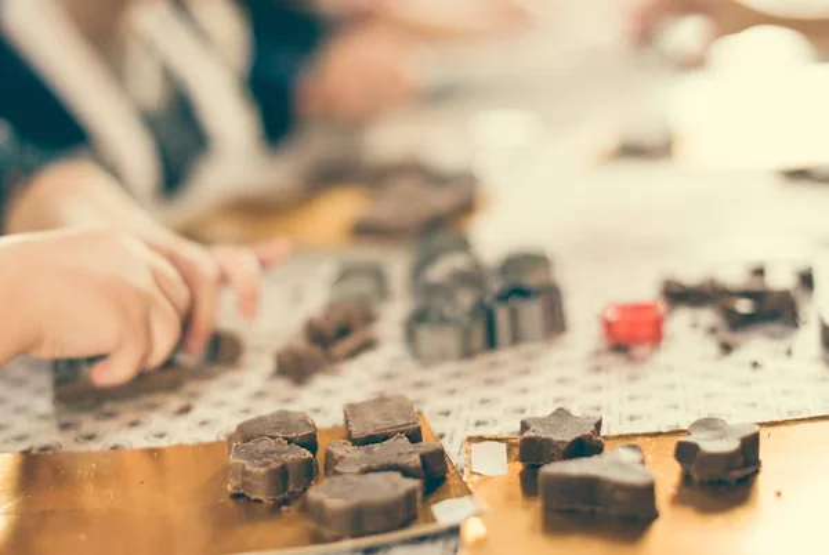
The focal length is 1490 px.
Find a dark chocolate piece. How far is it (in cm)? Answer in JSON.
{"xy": [388, 459], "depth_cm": 54.9}
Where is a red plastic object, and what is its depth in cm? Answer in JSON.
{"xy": [633, 323], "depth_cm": 67.9}
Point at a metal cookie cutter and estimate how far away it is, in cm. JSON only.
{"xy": [445, 332], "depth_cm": 68.4}
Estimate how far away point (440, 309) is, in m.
0.703
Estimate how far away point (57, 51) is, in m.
0.957
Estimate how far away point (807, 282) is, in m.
0.719
